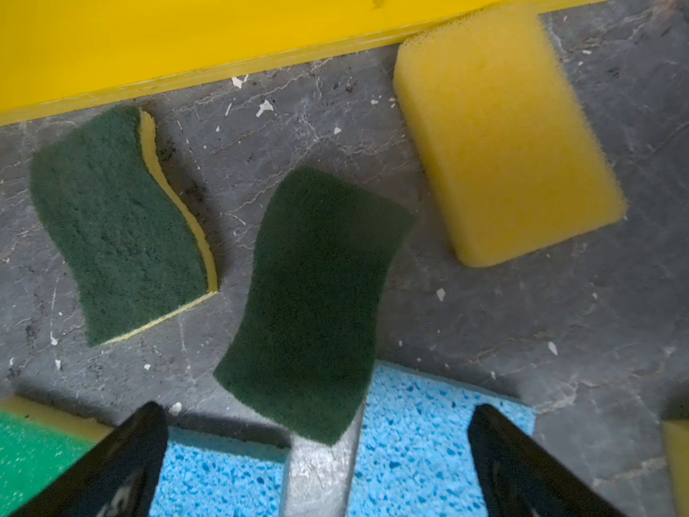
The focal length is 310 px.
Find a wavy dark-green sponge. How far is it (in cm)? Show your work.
Location: (313, 298)
Opposite edges: (250, 284), (377, 324)
Size in the image = √((377 - 250)² + (324 - 284)²) = 133 px
True size ≈ 6.5 cm
Depth = focal length × true size / size in the image = 310 × 6.5 / 133 = 15.2 cm
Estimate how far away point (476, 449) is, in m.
0.092
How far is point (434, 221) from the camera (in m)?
0.171
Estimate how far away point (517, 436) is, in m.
0.076
